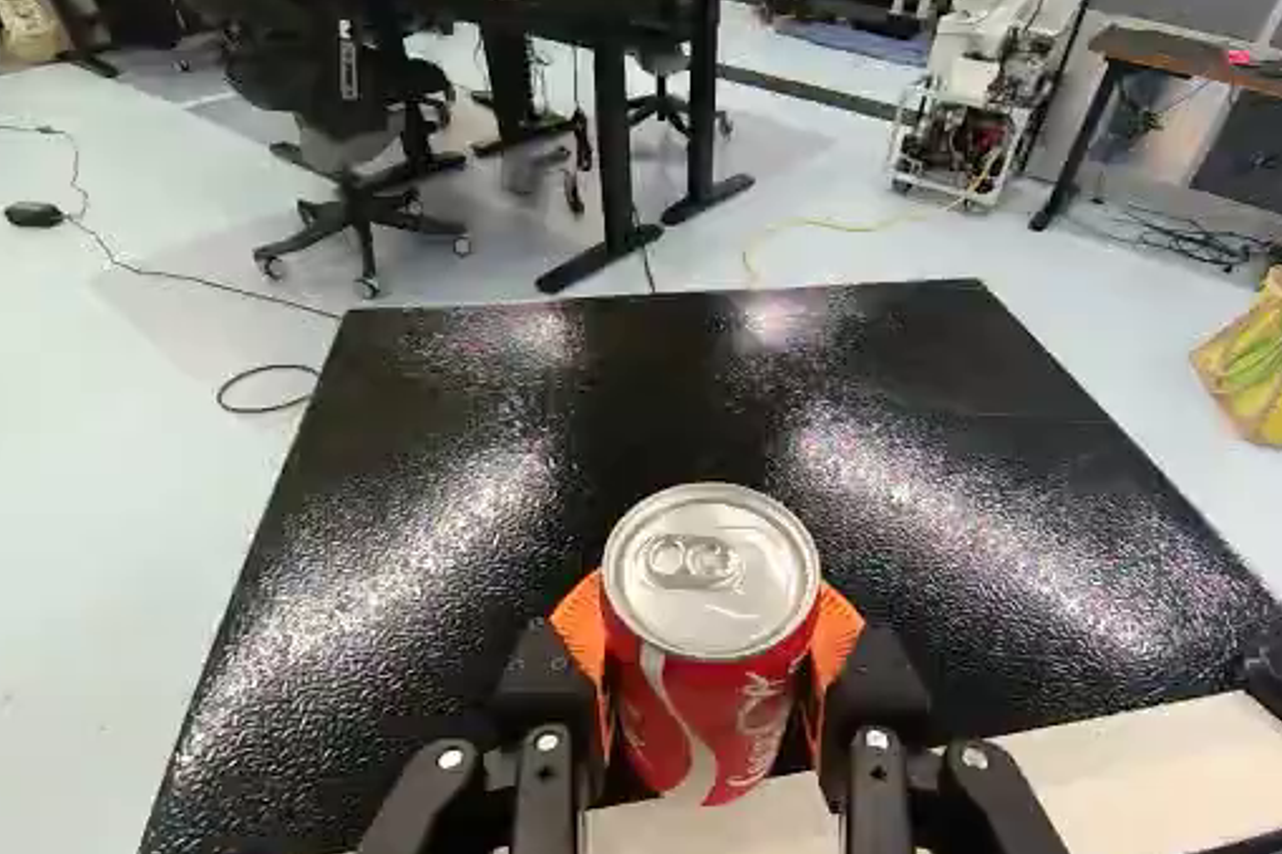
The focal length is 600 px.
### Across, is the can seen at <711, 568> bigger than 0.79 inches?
Yep

